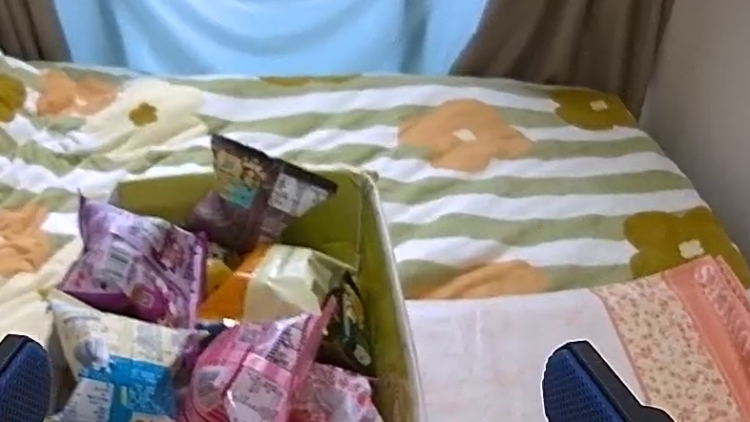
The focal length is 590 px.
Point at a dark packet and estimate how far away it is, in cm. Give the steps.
Pixel: (258, 192)
Opposite edges: (234, 252), (274, 156)
Apparent size = sqrt((274 - 234)**2 + (252 - 156)**2) = 104 px
Actual size ~ 9.3 cm
Depth = focal length * actual size / apparent size = 590 * 9.3 / 104 = 52.8 cm
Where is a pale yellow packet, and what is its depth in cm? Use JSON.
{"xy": [289, 278], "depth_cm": 45.2}
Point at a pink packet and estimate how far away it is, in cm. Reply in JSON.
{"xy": [261, 392], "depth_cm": 33.9}
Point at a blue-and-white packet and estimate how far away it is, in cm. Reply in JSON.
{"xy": [120, 389], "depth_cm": 32.2}
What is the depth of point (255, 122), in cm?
129.3
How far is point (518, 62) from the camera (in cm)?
157.5
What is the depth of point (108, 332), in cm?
35.0
